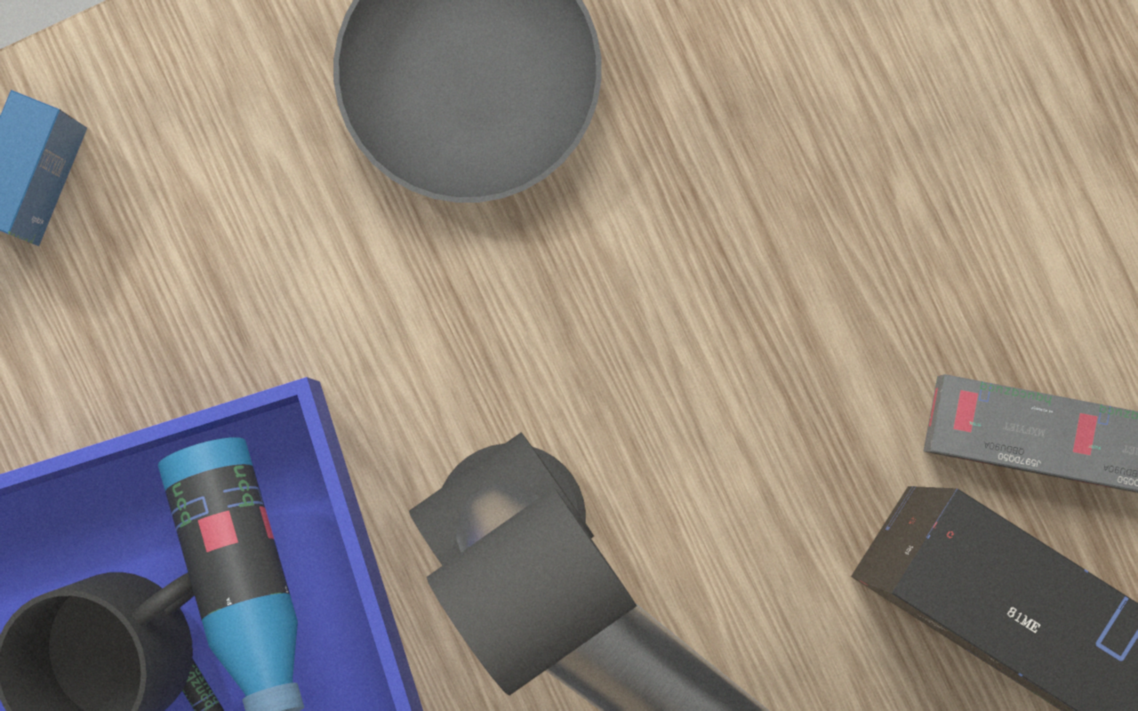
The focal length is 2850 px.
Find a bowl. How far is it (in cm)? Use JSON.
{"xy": [467, 91], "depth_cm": 160.1}
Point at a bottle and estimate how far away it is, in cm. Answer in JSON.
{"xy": [235, 569], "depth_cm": 148.4}
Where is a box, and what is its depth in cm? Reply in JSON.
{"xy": [34, 163], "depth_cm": 152.1}
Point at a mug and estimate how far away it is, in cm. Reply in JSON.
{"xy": [97, 647], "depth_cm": 158.0}
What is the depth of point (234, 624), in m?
1.48
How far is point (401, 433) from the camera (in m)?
1.60
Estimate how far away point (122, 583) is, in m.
1.55
